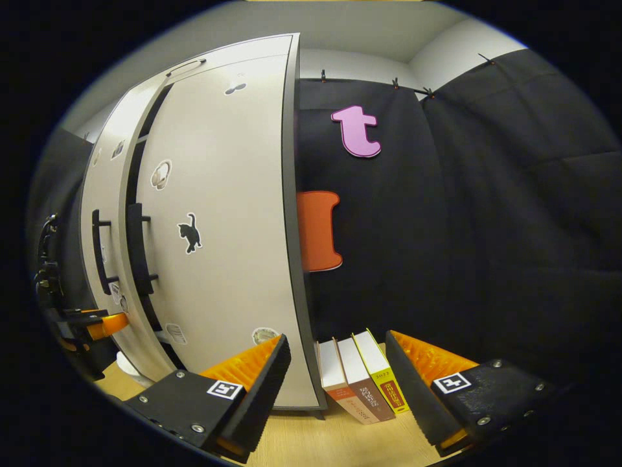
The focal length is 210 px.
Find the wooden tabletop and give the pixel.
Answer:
(317, 447)

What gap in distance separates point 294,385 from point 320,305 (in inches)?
16.42

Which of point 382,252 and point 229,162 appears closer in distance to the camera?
point 229,162

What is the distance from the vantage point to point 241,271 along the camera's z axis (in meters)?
0.249

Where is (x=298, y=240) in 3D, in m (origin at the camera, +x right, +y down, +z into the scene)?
(-0.016, 0.010, 0.251)

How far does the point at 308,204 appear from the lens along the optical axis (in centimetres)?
65.9

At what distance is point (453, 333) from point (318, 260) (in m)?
0.671

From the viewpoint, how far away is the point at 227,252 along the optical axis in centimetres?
24.8

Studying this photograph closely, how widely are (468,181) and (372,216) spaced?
446 mm

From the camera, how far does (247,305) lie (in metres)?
0.250

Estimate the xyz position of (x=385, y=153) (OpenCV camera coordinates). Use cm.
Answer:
(28.5, -36.2, 72.0)

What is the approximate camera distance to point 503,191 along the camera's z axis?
1.537 ft

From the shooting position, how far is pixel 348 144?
2.292 feet

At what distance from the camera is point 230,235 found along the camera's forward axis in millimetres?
248

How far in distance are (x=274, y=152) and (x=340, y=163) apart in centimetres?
50.2

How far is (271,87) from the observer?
0.820 ft

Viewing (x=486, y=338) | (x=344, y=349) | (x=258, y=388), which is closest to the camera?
(x=258, y=388)

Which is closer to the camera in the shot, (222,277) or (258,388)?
(258,388)
